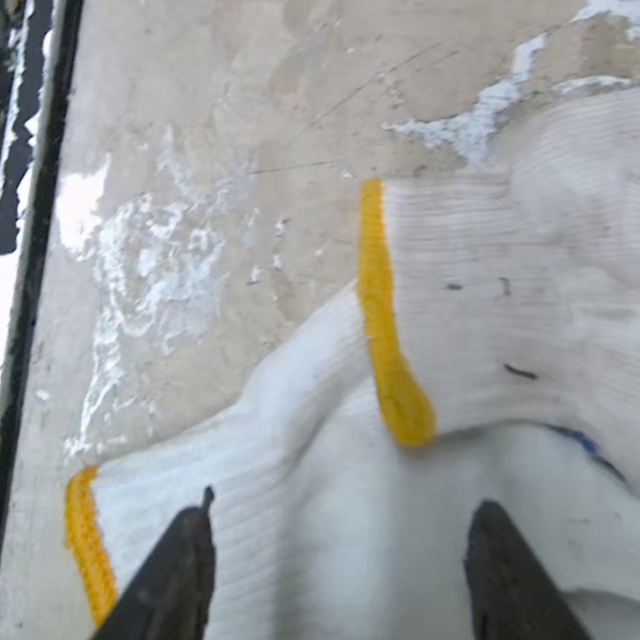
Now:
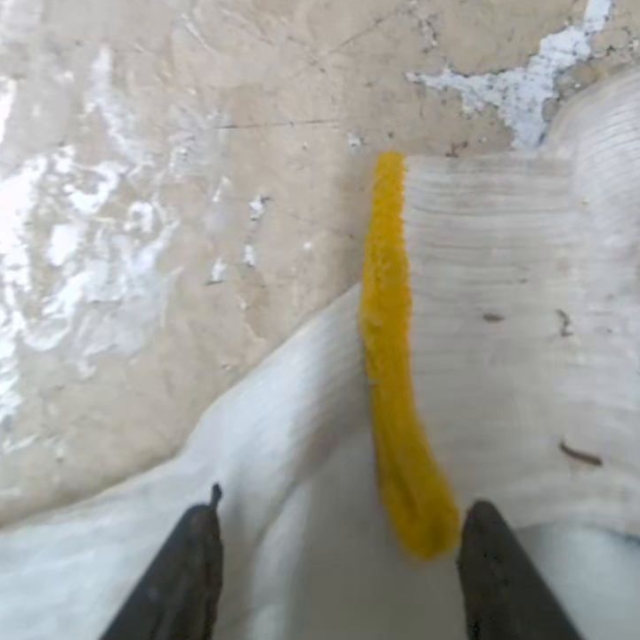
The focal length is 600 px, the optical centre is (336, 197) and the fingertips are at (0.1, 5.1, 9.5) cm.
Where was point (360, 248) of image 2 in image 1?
[355, 249]
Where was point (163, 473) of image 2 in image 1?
[226, 414]
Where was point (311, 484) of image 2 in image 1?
[334, 415]
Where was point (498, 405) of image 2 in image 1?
[461, 344]
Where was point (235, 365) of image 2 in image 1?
[271, 342]
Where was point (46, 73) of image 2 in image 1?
[131, 146]
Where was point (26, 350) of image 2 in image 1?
[125, 337]
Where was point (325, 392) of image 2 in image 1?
[337, 349]
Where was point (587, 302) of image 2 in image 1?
[524, 272]
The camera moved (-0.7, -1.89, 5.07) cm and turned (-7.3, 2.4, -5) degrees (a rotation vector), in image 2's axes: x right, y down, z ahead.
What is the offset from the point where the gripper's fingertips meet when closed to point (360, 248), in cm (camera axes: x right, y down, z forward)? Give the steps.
Match in image 1: (355, 249)
Lens distortion: small
Without the rotation = (355, 249) rotated by (7.3, -2.4, 5) degrees = (329, 173)
Parallax in y = 173 - 248 = -75 px
Pixels from centre = 173 - 197 = -24 px
Depth = (focal length * move down - pixels from centre * move ahead) / parallax = (600 * (-1.89) - (-24) * 5.07) / (-75) = (-1134 - (-121.68)) / (-75) = -1012.32 / (-75) = 13.5 cm
Right of the camera = (x - centre x) * depth / focal length = (360 - 336) * 13.5 / 600 = 0.5 cm
Down from the camera = (y - centre y) * depth / focal length = (248 - 197) * 13.5 / 600 = 1.1 cm
Offset = (right, down, depth) - fingertips = (0.5, 1.1, 13.5) - (0.1, 5.1, 9.5) = (0.4, -4.0, 4.0) cm
Between the fingers? no
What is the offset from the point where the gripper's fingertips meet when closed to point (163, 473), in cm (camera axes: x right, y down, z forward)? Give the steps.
Match in image 1: (226, 414)
Lens distortion: small
Without the rotation = (226, 414) rotated by (7.3, -2.4, 5) degrees = (189, 322)
Parallax in y = 322 - 473 = -151 px
Pixels from centre = 322 - 197 = 125 px
Depth = (focal length * move down - pixels from centre * move ahead) / parallax = (600 * (-1.89) - 125 * 5.07) / (-151) = (-1134 - 633.75) / (-151) = -1767.75 / (-151) = 11.7 cm
Right of the camera ~ -3.4 cm
Down from the camera ~ 5.0 cm
Offset = (right, down, depth) - fingertips = (-3.4, 5.0, 11.7) - (0.1, 5.1, 9.5) = (-3.5, -0.1, 2.2) cm
Between the fingers? no
